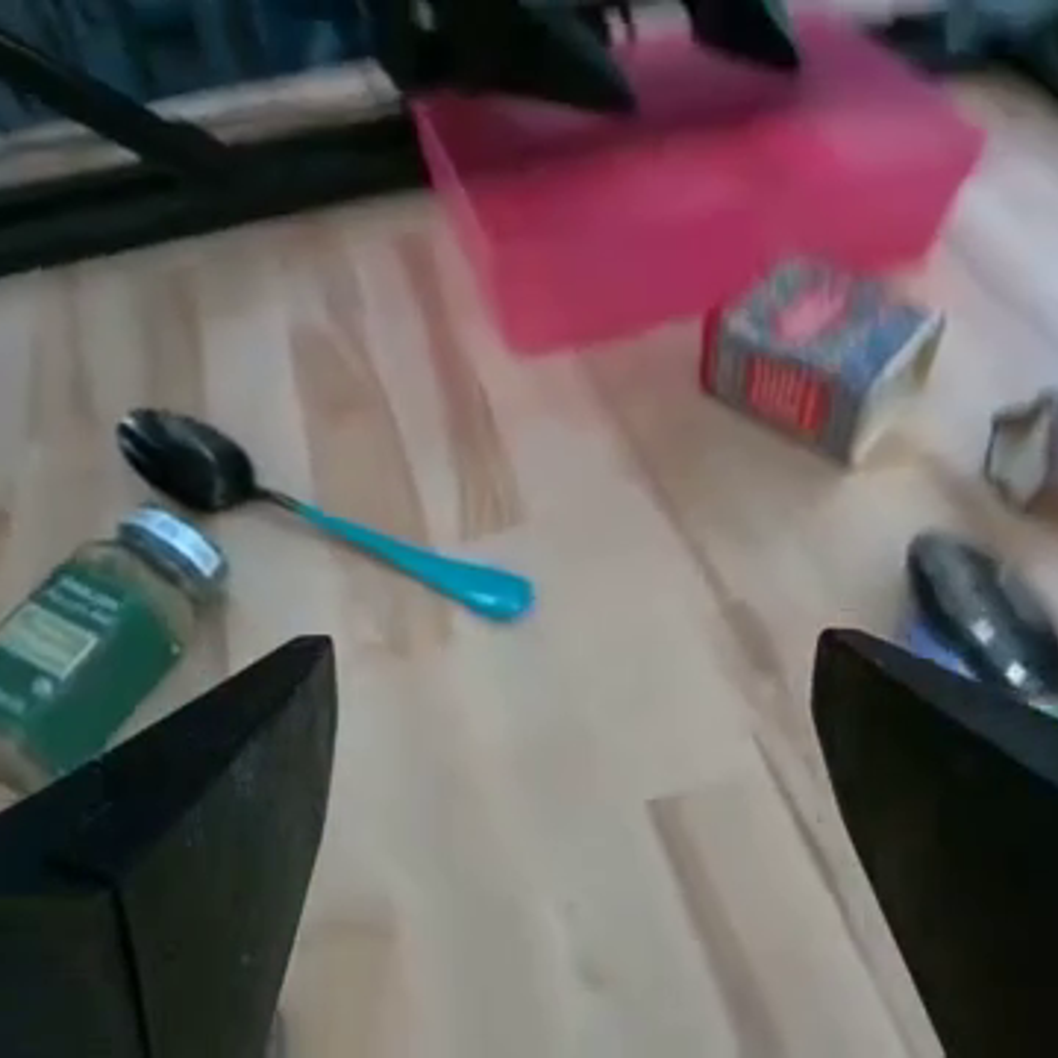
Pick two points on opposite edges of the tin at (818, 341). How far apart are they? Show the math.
Actual span ≈ 7.8 cm
Edges: (771, 427), (857, 273)
Span in pixels = √((857 - 771)² + (427 - 273)²) = 176 px
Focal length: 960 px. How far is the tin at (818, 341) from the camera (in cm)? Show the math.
Depth = focal length · actual span / span in pixels = 960 · 7.8 / 176 = 42.5 cm
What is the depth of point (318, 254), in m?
0.54
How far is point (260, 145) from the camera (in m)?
0.58
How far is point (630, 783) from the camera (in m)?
0.32
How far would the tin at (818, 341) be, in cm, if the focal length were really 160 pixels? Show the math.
Depth = focal length · actual span / span in pixels = 160 · 7.8 / 176 = 7.1 cm
